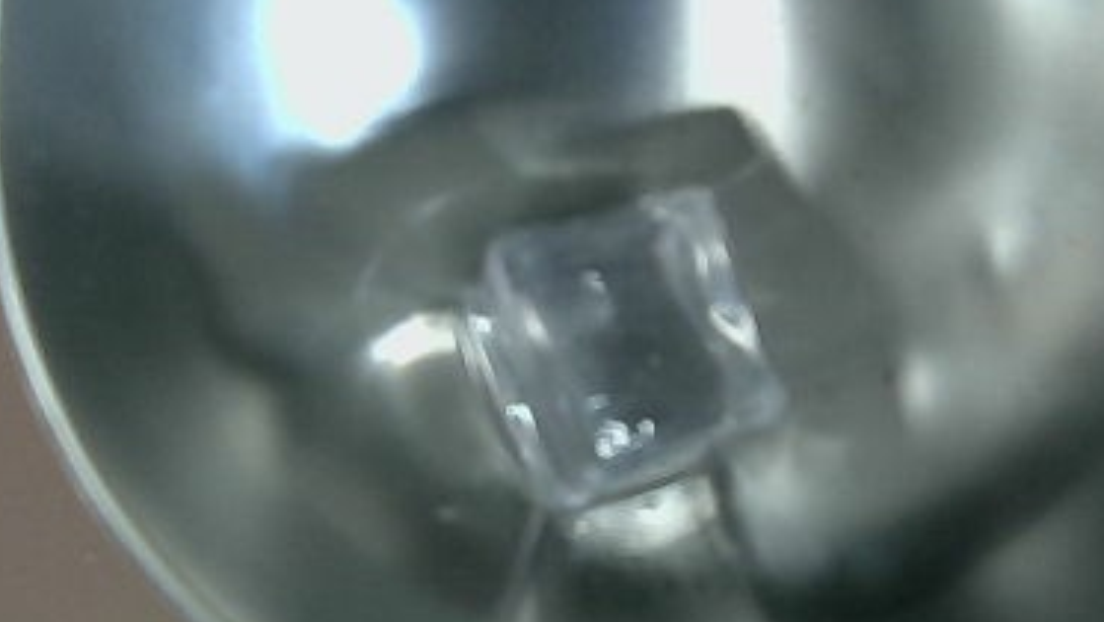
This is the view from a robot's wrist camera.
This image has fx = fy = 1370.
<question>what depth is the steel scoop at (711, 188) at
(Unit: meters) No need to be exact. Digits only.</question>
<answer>0.14</answer>
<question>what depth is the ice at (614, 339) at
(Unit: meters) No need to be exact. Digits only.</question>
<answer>0.13</answer>
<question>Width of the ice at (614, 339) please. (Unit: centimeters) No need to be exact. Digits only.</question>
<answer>3</answer>
